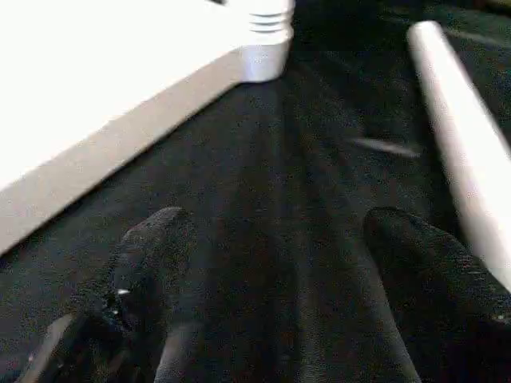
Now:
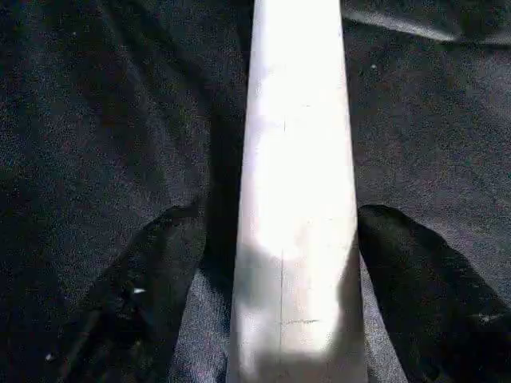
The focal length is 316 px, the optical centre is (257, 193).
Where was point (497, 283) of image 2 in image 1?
out of view
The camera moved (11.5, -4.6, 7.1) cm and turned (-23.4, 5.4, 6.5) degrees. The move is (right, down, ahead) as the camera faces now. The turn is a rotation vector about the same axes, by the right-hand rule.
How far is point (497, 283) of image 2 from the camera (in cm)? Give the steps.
Same point in image 1: out of view, so can't triangulate
Depth by eye: about 11.6 cm
